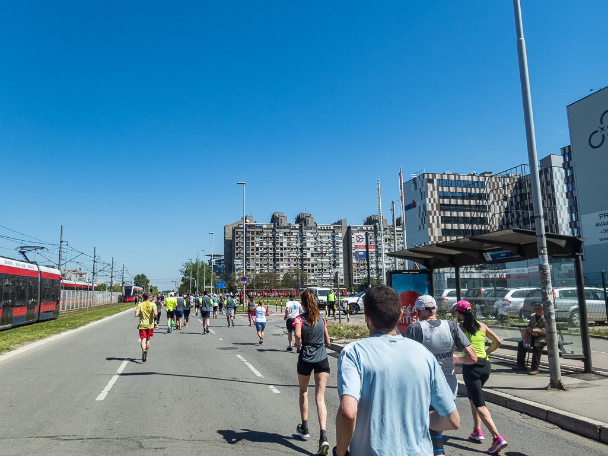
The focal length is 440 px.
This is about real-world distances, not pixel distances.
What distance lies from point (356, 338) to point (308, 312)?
10919mm

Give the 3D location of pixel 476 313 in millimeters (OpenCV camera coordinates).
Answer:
(4969, 2476, 12758)

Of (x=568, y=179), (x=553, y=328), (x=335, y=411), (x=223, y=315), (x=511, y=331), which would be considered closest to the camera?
(x=335, y=411)

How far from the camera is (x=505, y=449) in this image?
17.7 ft

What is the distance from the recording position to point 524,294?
11.8 m

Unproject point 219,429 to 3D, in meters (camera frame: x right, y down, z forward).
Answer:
(-1.14, 2.72, 5.98)

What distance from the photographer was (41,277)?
27250 millimetres

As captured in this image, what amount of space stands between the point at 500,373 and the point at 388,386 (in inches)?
347

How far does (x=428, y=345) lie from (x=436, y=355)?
0.13m

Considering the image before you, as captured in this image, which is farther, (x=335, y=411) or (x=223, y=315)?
(x=223, y=315)

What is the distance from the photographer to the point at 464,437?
586 cm

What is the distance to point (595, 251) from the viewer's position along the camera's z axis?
4353cm

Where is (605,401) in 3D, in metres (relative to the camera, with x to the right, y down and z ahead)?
(4.92, 2.83, 7.24)

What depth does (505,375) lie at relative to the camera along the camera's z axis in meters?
9.74

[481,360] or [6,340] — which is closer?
[481,360]

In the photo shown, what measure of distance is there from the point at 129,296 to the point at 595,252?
232 feet

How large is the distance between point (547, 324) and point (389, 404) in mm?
7497

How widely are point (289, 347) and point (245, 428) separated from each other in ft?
28.7

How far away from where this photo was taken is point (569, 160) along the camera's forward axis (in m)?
77.4

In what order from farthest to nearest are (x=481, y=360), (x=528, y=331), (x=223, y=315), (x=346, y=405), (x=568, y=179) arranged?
(x=568, y=179), (x=223, y=315), (x=528, y=331), (x=481, y=360), (x=346, y=405)

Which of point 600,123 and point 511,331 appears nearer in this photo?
point 511,331

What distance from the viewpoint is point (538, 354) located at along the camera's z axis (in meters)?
9.90

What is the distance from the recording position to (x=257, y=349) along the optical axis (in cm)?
1503
